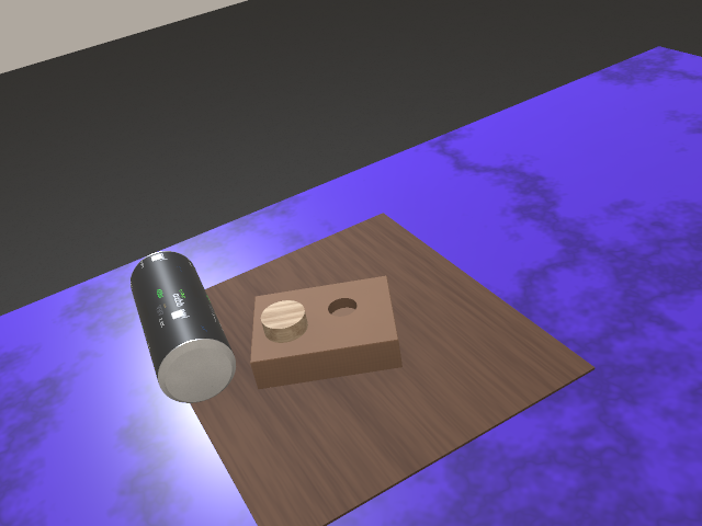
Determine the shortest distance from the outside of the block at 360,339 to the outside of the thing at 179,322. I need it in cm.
About 1cm.
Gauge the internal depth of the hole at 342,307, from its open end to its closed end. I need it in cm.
About 1cm.
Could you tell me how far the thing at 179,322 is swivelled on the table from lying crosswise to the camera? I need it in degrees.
About 67°.
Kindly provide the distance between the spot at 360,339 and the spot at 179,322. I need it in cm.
About 12cm.
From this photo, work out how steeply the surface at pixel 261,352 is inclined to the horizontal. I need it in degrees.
About 0°.
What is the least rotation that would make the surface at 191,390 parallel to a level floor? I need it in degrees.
About 90°.
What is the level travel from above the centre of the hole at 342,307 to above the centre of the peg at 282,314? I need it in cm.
About 4cm.
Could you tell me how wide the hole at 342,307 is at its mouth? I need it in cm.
About 2cm.
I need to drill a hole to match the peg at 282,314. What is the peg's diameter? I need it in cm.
About 3cm.
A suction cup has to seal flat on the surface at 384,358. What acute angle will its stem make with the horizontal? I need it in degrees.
About 0°.
